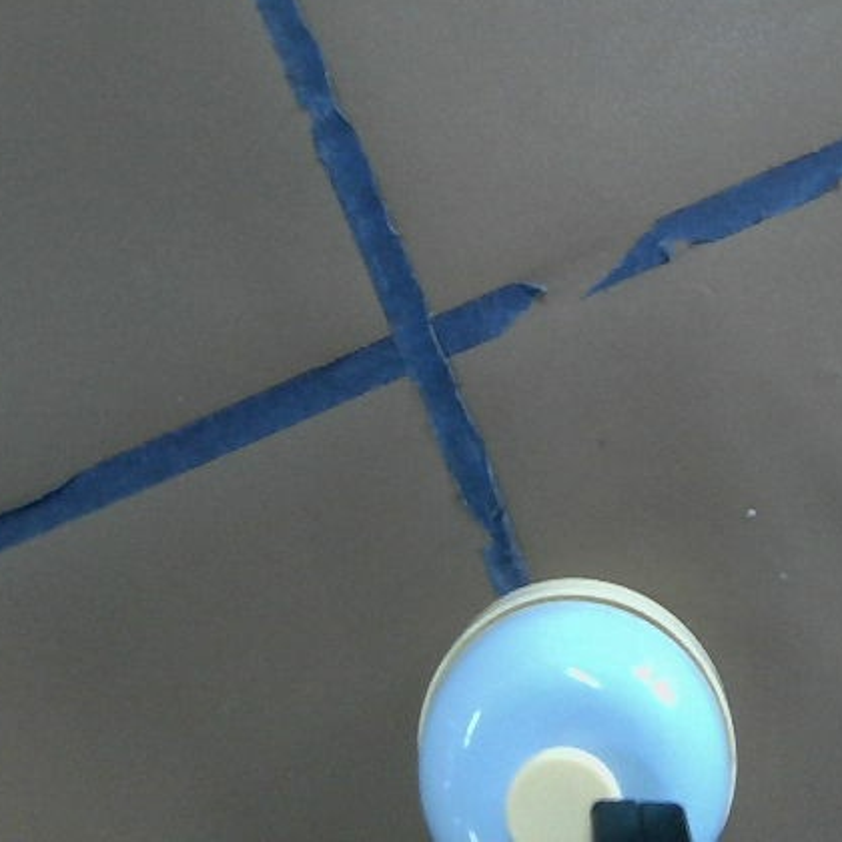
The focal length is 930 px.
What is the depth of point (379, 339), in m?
0.212
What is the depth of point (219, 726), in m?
0.208
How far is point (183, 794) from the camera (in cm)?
20.8
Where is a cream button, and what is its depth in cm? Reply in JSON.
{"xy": [552, 798], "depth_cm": 15.6}
